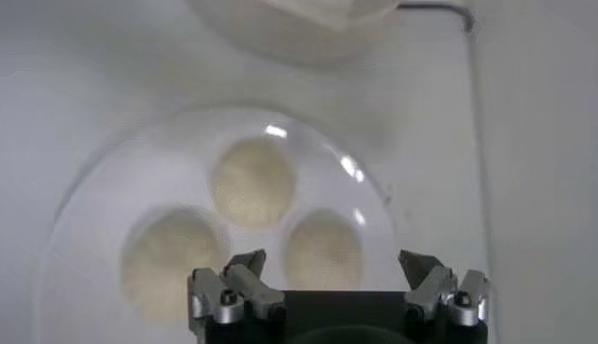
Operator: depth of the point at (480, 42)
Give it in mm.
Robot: 446
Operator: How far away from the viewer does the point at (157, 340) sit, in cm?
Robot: 29.8
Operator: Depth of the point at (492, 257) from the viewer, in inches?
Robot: 15.4
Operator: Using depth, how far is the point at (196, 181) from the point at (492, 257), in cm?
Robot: 33.4
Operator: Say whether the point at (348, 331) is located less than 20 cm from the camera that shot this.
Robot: yes
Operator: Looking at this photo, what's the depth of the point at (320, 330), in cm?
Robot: 13.8
